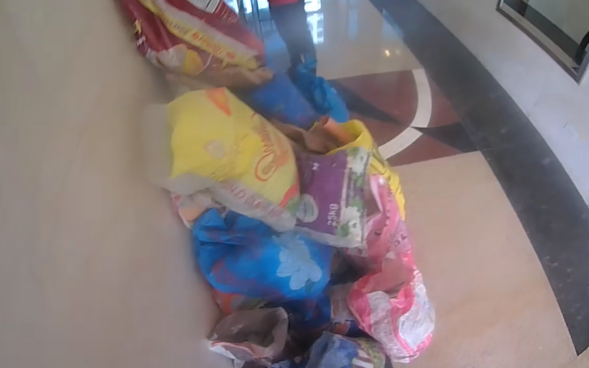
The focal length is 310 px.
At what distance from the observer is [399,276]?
101.9cm

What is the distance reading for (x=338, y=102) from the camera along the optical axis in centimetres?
171.0

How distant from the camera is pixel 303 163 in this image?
1086 mm

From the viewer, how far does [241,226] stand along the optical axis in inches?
38.26

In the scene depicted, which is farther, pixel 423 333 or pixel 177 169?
pixel 423 333

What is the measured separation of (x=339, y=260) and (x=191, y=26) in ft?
3.444

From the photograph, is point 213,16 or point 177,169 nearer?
point 177,169

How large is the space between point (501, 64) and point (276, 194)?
2.073 meters

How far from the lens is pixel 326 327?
3.539 feet

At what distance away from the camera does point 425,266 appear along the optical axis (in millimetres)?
1384

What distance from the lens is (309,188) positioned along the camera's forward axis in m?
1.038

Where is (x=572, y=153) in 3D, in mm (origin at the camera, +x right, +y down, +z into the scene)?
(1702, -207, 1370)

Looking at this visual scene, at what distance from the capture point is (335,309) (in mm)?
1097

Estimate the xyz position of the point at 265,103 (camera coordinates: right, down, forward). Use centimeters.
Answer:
(-9.9, -25.6, 98.5)

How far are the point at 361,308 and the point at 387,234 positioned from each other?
0.955ft

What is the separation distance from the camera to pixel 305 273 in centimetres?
100.8

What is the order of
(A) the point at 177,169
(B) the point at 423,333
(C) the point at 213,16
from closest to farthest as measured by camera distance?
(A) the point at 177,169 < (C) the point at 213,16 < (B) the point at 423,333

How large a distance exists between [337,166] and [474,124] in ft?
4.403

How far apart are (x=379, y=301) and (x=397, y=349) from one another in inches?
14.19

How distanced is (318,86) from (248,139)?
0.975 metres

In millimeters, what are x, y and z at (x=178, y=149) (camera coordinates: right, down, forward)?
(-248, -72, 628)

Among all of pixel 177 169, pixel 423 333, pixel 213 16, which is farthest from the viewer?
pixel 423 333
